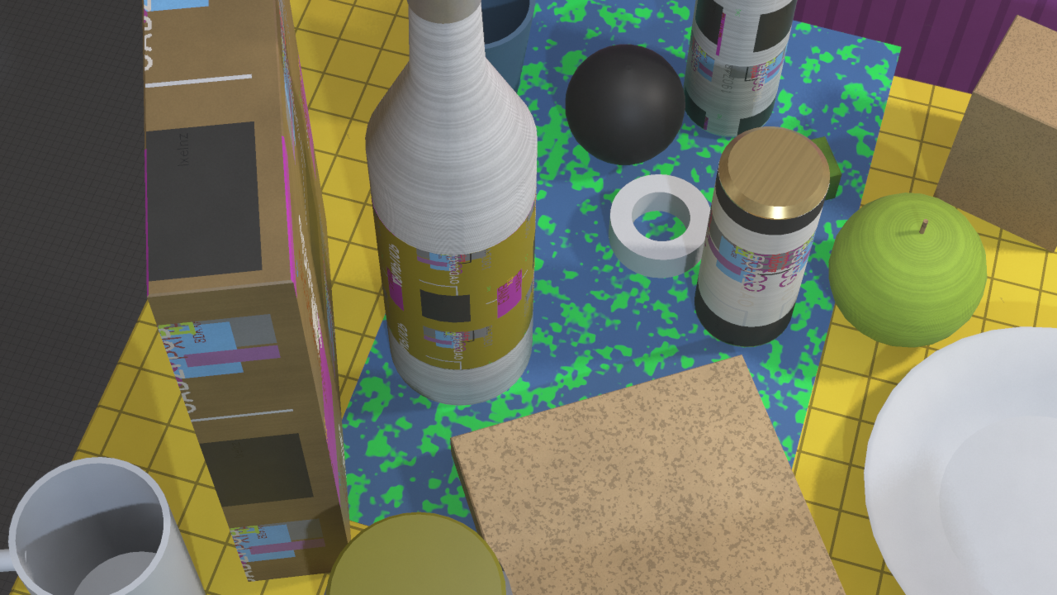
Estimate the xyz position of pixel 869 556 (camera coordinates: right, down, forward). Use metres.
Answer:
(0.171, 0.129, 0.873)

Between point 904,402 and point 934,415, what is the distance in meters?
0.019

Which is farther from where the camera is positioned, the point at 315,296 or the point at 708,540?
the point at 708,540

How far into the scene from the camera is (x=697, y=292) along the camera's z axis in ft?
3.036

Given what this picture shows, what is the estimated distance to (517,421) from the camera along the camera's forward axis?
88.5 cm

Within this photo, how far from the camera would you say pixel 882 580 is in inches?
34.12

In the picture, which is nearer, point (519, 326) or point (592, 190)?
point (519, 326)

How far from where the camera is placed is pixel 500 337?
2.829 ft

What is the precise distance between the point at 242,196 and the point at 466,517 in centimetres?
29.1

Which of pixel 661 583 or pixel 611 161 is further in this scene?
pixel 611 161

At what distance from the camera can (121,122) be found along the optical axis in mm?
1996

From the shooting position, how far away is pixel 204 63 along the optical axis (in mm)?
672

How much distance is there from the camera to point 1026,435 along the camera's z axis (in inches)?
35.55

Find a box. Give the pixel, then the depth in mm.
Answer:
[245,273], 625 mm

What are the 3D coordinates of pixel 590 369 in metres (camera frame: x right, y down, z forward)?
(0.033, 0.038, 0.924)

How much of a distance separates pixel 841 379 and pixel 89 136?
127.3 centimetres

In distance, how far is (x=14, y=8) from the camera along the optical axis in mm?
2078

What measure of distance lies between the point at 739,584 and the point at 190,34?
373 millimetres
